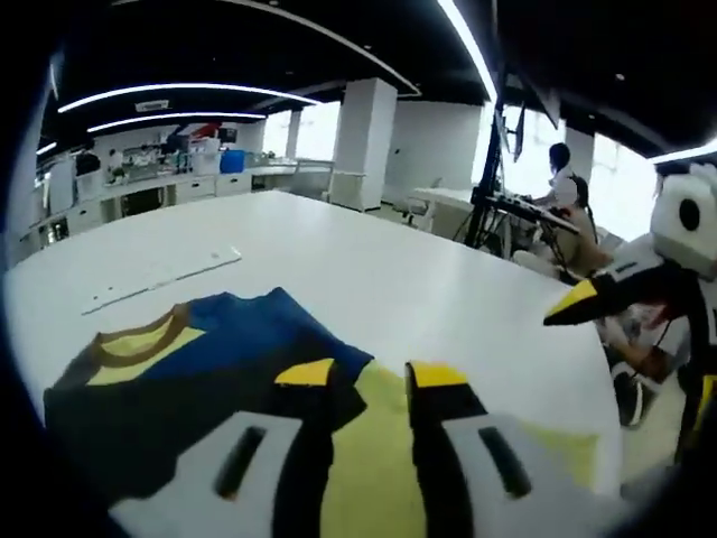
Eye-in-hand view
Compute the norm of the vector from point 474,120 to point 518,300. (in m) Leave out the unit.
4.881
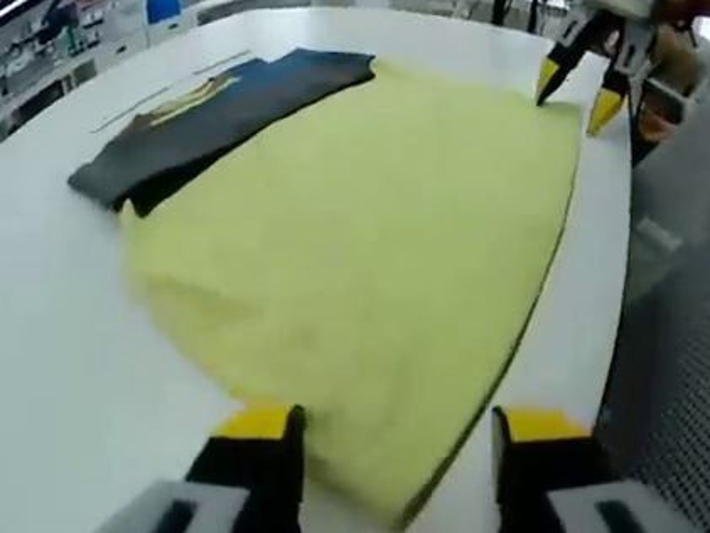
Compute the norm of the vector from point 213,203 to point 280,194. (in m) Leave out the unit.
0.046
